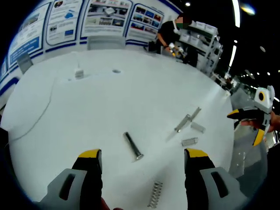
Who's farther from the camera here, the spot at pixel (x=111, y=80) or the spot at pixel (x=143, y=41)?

the spot at pixel (x=143, y=41)

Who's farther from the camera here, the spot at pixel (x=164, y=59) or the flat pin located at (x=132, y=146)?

the spot at pixel (x=164, y=59)

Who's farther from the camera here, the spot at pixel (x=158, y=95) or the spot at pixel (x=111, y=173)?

the spot at pixel (x=158, y=95)

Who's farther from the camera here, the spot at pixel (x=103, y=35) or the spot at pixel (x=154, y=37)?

the spot at pixel (x=154, y=37)

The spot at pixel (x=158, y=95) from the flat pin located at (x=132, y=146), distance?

approx. 217mm

